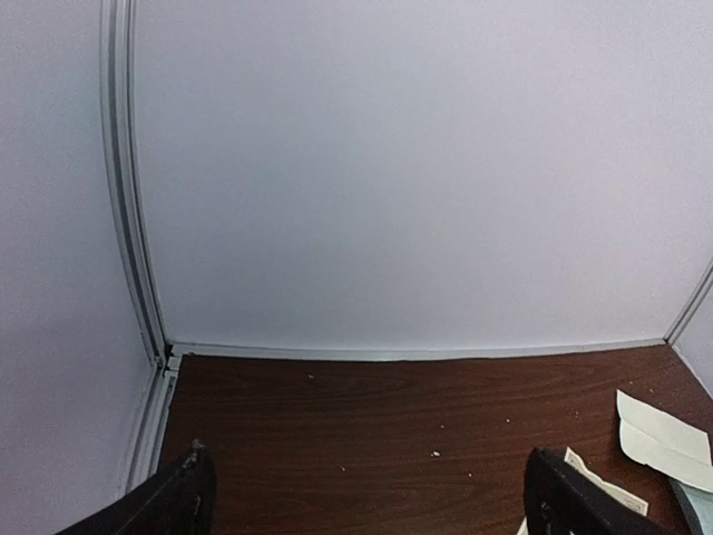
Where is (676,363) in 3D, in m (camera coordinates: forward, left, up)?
(0.690, -0.762, -0.209)

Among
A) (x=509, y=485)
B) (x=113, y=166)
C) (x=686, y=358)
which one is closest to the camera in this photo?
(x=113, y=166)

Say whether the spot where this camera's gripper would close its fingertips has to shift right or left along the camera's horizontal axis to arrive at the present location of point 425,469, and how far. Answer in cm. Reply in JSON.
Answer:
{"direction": "right", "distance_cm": 7.4}

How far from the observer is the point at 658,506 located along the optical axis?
0.388 m

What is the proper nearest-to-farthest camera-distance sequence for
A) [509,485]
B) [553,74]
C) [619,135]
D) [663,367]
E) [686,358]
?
[553,74] → [509,485] → [619,135] → [663,367] → [686,358]

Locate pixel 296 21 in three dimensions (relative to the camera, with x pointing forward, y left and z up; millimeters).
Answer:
(334, 75, 276)

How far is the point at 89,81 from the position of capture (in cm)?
27.8

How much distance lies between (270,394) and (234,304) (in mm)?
139

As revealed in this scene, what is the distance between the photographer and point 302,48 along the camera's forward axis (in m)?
0.353

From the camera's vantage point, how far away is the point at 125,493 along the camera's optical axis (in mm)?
342

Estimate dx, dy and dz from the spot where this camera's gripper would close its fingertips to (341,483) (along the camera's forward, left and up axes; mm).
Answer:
(314, 32, -193)

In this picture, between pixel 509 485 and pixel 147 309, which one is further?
pixel 147 309

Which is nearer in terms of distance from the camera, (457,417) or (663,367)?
(457,417)

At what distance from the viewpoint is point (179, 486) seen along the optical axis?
73 millimetres

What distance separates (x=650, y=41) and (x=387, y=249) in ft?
1.711

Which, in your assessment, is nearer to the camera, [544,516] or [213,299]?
[544,516]

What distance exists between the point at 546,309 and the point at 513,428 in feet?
0.776

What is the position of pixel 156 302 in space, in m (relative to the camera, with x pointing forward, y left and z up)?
(0.496, 0.311, -0.035)

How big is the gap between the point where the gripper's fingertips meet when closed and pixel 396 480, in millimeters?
384

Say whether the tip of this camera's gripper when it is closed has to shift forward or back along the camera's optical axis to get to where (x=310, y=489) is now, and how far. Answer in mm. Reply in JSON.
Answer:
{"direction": "forward", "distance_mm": 301}

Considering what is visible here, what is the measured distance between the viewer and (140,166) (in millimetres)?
394

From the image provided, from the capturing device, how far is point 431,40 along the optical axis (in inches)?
14.33

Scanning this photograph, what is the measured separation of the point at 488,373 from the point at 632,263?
36.7cm

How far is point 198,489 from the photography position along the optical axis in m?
0.082

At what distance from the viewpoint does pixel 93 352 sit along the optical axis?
1.123 ft

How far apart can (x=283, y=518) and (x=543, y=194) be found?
545 millimetres

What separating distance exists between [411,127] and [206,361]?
1.435 ft
